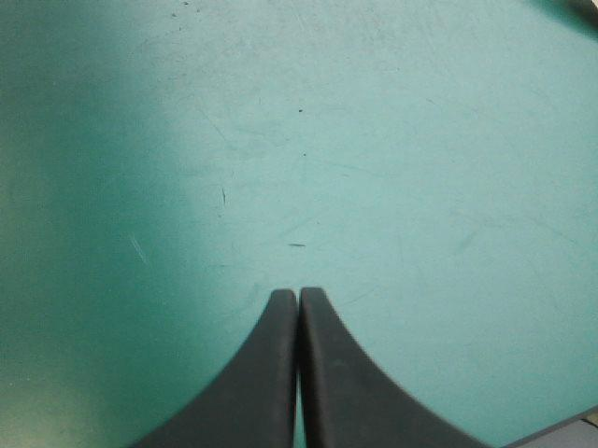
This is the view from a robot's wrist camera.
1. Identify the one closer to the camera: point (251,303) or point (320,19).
Point (251,303), I think.
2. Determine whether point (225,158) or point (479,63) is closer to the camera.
point (225,158)
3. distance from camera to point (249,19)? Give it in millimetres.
310 mm from the camera.
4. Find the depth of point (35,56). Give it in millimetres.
Around 284 mm.
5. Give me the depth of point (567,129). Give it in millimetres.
The camera is 299 mm from point (567,129).
